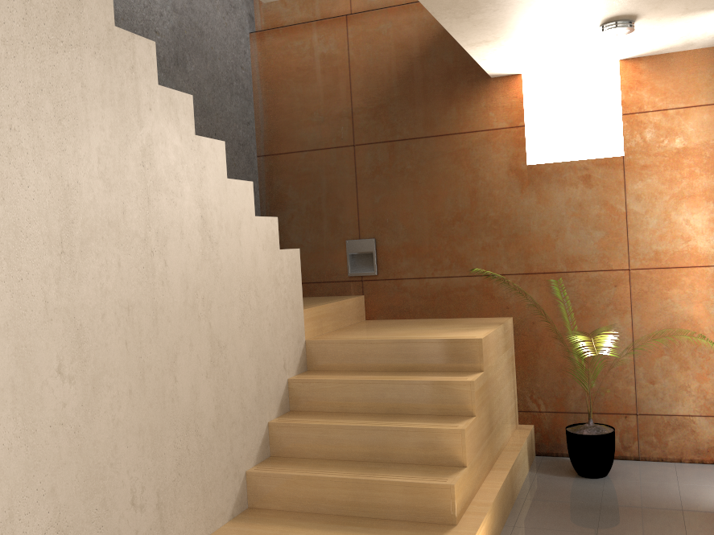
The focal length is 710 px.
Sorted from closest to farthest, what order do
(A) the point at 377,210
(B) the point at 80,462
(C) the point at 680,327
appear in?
(B) the point at 80,462 → (C) the point at 680,327 → (A) the point at 377,210

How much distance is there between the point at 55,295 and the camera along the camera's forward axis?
2435 mm

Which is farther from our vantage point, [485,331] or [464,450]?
[485,331]

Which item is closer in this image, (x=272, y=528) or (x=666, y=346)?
(x=272, y=528)

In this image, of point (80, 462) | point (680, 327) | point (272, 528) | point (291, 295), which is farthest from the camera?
point (680, 327)

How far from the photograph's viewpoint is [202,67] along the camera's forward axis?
188 inches

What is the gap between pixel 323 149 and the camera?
5193mm

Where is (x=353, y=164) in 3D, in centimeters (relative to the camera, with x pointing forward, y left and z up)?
(511, 2, 74)

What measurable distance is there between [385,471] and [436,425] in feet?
1.06

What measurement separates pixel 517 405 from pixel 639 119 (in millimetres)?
1994

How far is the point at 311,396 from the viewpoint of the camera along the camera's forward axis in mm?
3933

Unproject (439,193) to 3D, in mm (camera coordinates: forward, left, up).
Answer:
(4890, -570, 509)

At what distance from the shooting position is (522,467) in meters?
4.24

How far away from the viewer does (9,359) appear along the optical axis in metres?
2.25

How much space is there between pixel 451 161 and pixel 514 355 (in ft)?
4.53

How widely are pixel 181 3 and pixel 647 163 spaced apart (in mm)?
3114

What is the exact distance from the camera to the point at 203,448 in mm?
3199

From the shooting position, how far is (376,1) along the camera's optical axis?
5097mm

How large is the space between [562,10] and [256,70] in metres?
2.65

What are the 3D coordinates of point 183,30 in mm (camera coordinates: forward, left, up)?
(4573, 1114, 1516)

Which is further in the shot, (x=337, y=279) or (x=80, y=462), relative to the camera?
(x=337, y=279)

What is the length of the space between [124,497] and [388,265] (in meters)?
2.74

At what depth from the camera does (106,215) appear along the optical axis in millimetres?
2686
